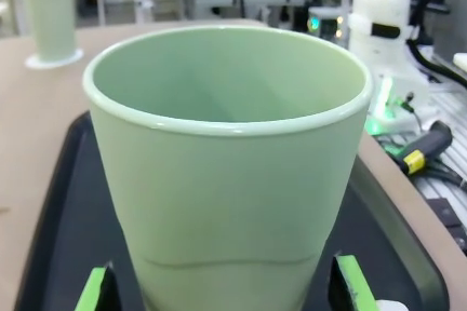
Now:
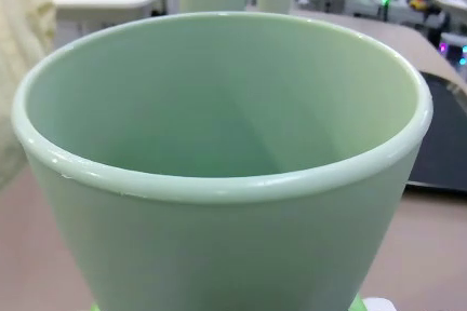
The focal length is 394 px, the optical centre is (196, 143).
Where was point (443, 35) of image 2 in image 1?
[313, 10]
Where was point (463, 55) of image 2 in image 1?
[338, 31]
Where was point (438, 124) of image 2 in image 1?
hidden
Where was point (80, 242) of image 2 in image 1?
on the gripper
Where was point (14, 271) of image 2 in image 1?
out of view
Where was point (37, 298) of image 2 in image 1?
out of view
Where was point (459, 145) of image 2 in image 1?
hidden
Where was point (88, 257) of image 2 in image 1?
on the gripper
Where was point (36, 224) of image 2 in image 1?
out of view
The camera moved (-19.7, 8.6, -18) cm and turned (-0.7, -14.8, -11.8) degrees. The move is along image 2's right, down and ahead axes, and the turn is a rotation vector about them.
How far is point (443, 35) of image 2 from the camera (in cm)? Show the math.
Same point in image 1: (313, 10)
Lens distortion: too large to triangulate
Depth by eye ≈ 256.1 cm
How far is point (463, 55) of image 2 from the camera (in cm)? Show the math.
Same point in image 1: (338, 31)
Lens distortion: too large to triangulate
Depth by eye ≈ 257.0 cm
